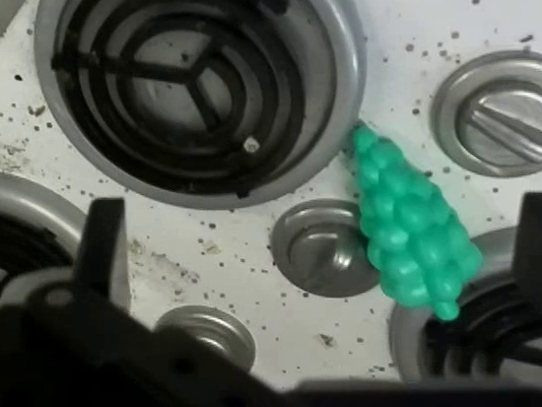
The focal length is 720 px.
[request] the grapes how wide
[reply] 3.5cm
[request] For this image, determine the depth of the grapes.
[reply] 27.1cm
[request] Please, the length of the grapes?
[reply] 8.4cm
